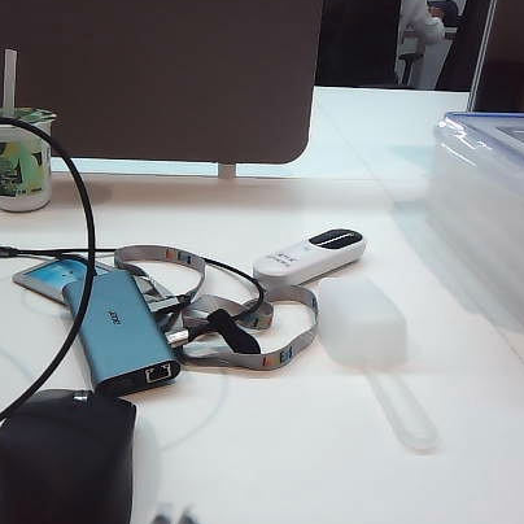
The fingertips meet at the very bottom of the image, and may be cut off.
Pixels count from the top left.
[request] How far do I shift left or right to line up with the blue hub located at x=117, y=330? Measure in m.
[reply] Left 0.070 meters.
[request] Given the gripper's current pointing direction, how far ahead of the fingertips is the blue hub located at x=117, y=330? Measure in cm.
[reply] 26.4 centimeters.
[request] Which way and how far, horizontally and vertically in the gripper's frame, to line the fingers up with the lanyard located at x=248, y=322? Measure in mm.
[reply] Right 20 millimeters and down 165 millimeters.
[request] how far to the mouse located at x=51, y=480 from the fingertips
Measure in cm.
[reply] 18.1 centimeters.
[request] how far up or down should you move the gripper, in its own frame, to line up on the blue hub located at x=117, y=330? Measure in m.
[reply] Down 0.150 meters.
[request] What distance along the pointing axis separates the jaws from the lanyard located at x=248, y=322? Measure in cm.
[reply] 29.7 centimeters.
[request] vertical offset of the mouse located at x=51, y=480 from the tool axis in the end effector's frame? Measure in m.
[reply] Down 0.123 meters.
